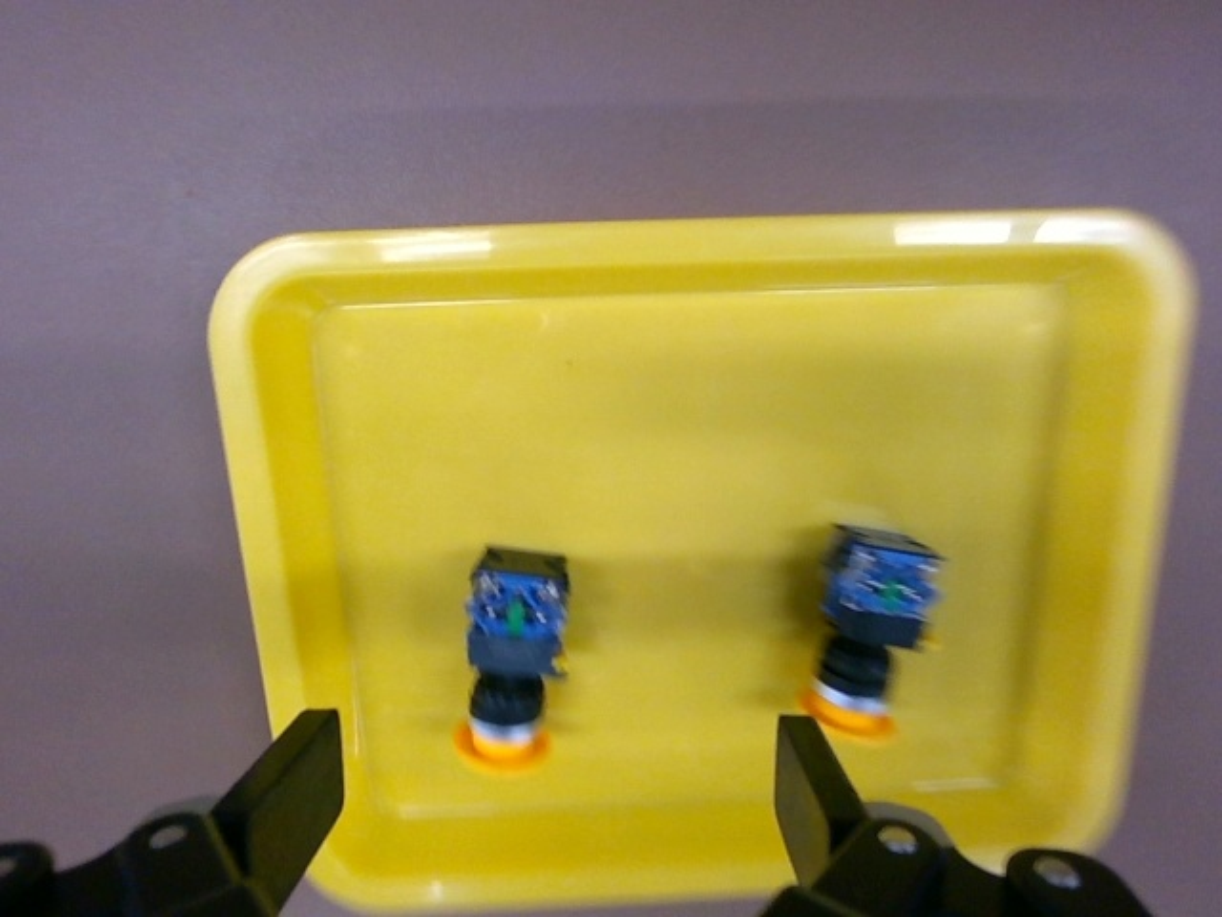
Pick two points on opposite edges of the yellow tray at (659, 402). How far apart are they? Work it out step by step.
Real size: about 33.5 cm
Edges: (246, 576), (1158, 539)
Apparent size = sqrt((1158 - 246)^2 + (576 - 539)^2) = 913 px
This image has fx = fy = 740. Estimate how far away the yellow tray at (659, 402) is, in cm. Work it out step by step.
Distance from the camera = focal length * real size / apparent size = 740 * 33.5 / 913 = 27.2 cm
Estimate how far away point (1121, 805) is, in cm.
32.9
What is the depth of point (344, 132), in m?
0.26
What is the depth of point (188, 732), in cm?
30.9
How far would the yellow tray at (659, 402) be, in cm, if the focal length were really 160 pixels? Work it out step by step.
Distance from the camera = focal length * real size / apparent size = 160 * 33.5 / 913 = 5.9 cm
